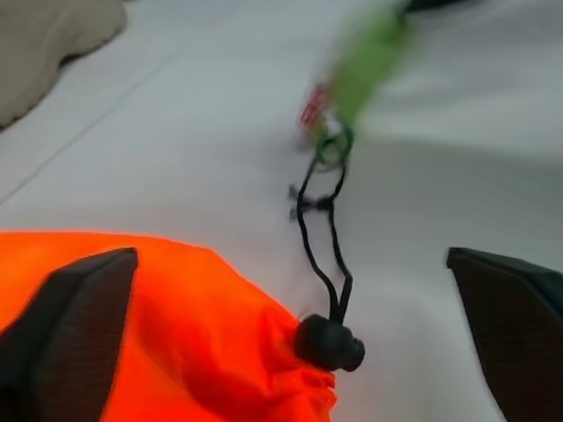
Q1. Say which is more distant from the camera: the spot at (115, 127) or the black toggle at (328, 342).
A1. The spot at (115, 127).

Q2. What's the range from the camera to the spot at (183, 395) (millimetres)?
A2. 117 mm.

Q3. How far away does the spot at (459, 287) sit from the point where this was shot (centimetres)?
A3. 10.0 cm.

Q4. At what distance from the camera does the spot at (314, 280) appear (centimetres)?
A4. 17.1 cm.

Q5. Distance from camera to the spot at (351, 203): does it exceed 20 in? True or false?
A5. False.

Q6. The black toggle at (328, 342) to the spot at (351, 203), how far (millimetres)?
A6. 98 mm.

